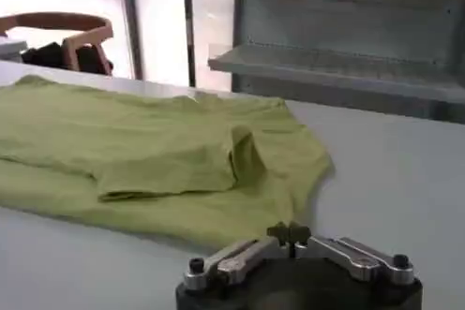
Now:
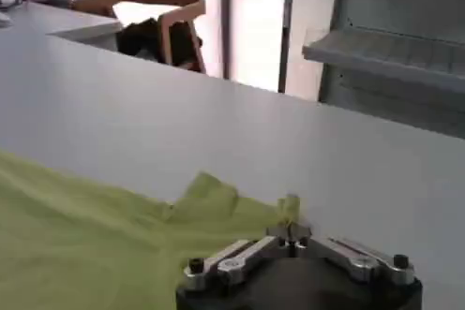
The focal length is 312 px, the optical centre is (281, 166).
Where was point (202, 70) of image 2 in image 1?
hidden
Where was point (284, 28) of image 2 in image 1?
[189, 46]
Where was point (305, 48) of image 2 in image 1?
[210, 60]
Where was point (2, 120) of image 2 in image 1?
out of view
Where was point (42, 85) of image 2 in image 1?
out of view
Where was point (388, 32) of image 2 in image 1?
[283, 46]
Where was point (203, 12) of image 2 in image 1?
[111, 35]
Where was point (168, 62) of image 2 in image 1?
hidden
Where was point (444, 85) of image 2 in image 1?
[326, 83]
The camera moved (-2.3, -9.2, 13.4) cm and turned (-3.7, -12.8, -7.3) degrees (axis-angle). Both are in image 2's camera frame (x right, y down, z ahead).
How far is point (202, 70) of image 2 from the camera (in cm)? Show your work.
Same point in image 1: hidden, so can't triangulate
Depth by eye ≈ 166.0 cm
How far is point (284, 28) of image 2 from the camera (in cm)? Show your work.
Same point in image 1: (189, 46)
Lens distortion: small
Corrected for the turn = (189, 46) rotated by (3.7, 12.8, 7.3) degrees = (276, 20)
Shift in x = 276 − 284 = -8 px, too small to triangulate
Depth by eye ≈ 84.1 cm
